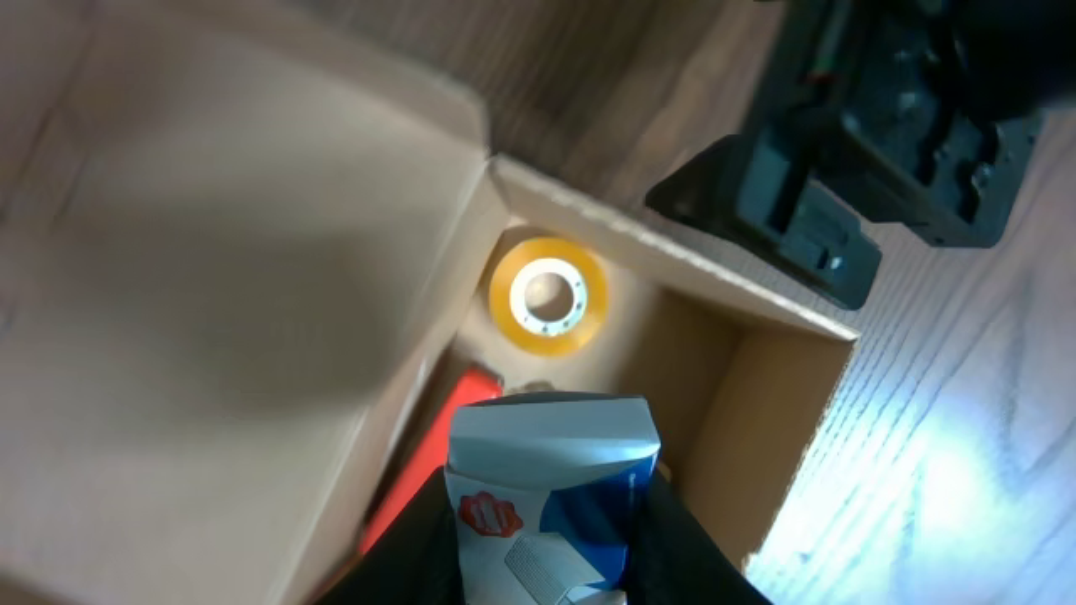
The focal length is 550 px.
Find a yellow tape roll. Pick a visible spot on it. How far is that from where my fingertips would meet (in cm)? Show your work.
Where the fingertips would meet: at (536, 496), depth ≈ 9.5 cm
Yellow tape roll: at (550, 336), depth ≈ 25.8 cm
Ahead = object depth - fingertip depth = 25.8 - 9.5 = 16.3 cm
Right of the fingertips ≈ 0.5 cm
Down from the fingertips ≈ -1.8 cm
Distance = √(ahead² + right² + down²) = √(16.3² + 0.5² + (-1.8)²) = 16.4 cm
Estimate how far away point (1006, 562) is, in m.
0.274
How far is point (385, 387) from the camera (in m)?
0.179
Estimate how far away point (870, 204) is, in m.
0.131
